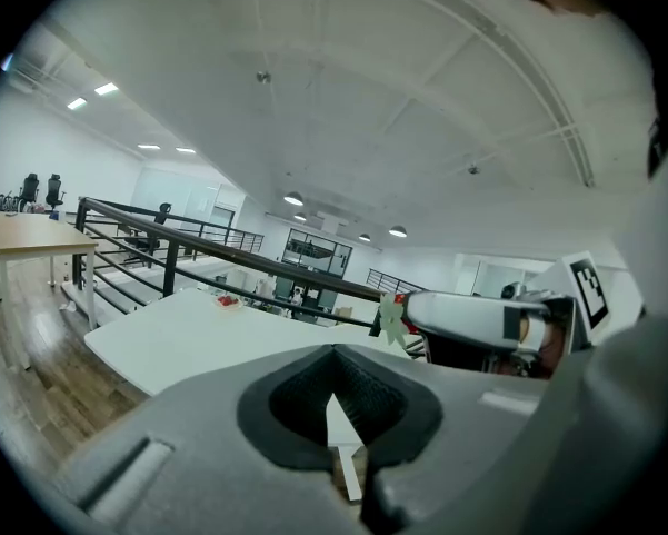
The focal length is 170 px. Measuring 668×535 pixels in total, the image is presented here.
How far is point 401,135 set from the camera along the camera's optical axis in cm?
268.9

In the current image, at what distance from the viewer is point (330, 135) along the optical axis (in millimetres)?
3201

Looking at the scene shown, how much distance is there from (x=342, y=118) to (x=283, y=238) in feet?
19.92

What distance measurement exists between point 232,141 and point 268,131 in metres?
1.11

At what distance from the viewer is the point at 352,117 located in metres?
2.59

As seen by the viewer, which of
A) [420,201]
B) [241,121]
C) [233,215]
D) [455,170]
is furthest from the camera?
[233,215]

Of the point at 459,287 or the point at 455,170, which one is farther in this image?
the point at 459,287

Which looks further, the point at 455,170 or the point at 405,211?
the point at 405,211

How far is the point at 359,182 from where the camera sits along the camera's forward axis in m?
4.81

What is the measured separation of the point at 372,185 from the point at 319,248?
13.597 feet

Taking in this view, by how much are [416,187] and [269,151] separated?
4285 mm

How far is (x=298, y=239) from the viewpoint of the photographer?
26.015 feet

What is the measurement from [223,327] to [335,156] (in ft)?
15.05

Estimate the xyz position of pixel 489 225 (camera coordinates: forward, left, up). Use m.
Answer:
(2.898, -3.482, 0.942)

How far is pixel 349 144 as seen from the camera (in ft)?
11.04

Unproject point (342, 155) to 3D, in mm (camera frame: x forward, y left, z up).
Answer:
(3796, -224, 2862)

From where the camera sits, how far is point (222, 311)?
27.19 inches

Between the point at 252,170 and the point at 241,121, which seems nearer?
the point at 241,121

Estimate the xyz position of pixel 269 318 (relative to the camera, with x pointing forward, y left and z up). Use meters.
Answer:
(0.809, 0.329, -0.262)

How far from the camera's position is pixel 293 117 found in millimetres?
2801

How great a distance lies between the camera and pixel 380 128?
2701 mm

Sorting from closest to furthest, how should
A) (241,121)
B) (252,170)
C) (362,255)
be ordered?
1. (241,121)
2. (252,170)
3. (362,255)

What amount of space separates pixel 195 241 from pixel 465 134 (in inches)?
155.32
